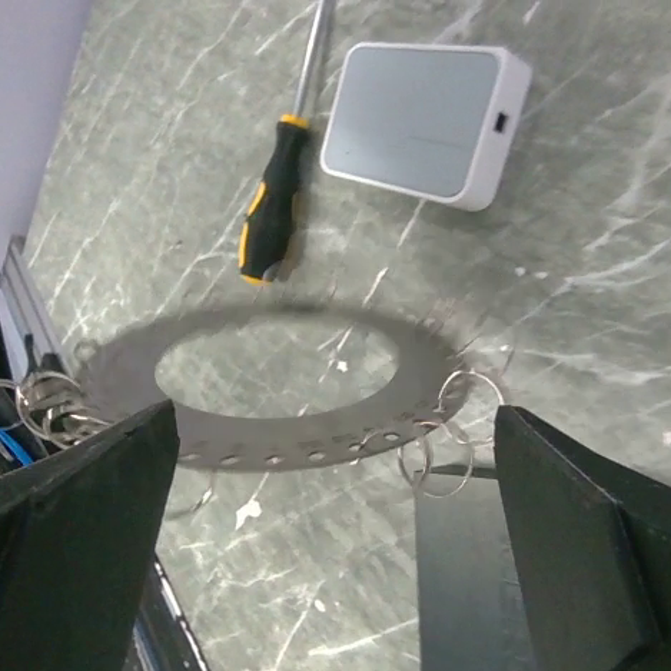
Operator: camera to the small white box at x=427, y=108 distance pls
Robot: 29.1 cm.
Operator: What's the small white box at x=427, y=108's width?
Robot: 6.8 cm.
